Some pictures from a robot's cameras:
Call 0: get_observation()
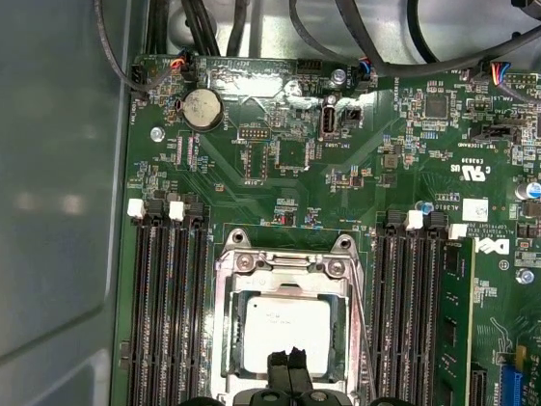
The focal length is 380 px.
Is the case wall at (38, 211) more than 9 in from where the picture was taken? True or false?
False.
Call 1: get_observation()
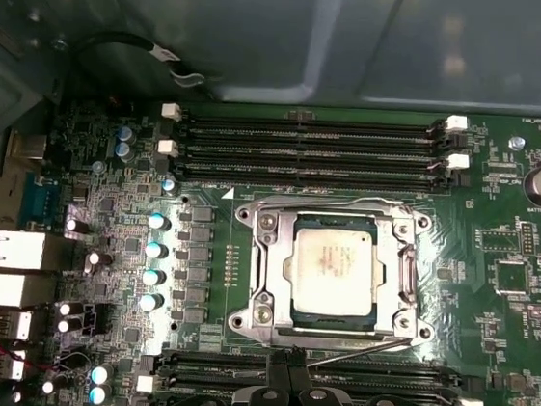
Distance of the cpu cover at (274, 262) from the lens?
7.6 in.
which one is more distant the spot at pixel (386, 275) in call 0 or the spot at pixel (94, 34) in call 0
The spot at pixel (386, 275) in call 0.
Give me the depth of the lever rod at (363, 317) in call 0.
7.7 in.
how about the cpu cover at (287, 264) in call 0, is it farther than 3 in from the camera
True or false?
True.
